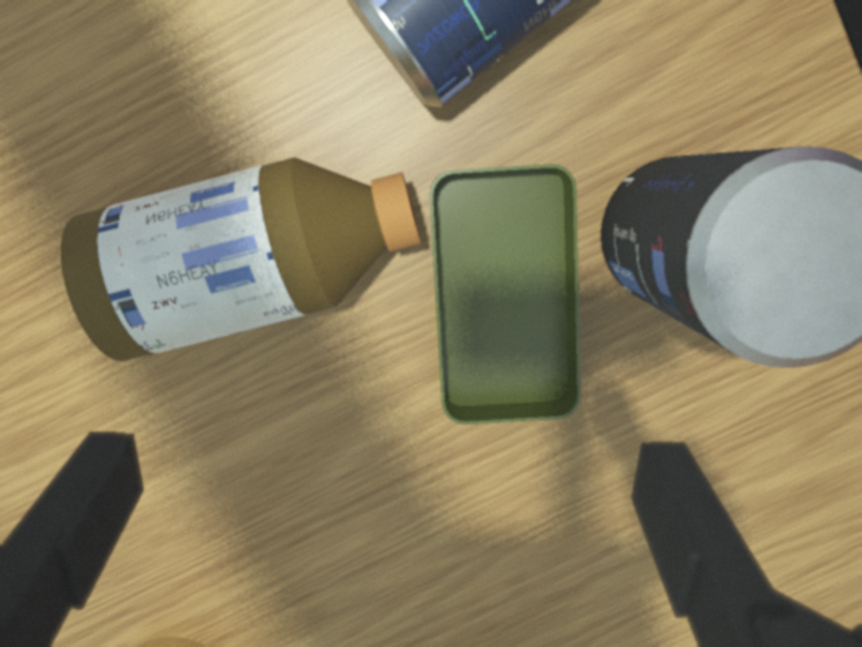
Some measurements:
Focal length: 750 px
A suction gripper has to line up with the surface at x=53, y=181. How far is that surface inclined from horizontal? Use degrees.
0
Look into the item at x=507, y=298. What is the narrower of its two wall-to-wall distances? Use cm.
5.8
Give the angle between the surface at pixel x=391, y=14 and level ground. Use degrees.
1
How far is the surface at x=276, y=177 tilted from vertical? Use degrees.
37
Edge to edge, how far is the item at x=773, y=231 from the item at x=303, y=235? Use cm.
8.0
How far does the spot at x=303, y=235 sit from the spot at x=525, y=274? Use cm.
11.1
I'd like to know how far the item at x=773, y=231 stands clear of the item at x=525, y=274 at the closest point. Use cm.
1.4
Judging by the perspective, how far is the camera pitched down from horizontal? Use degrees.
79
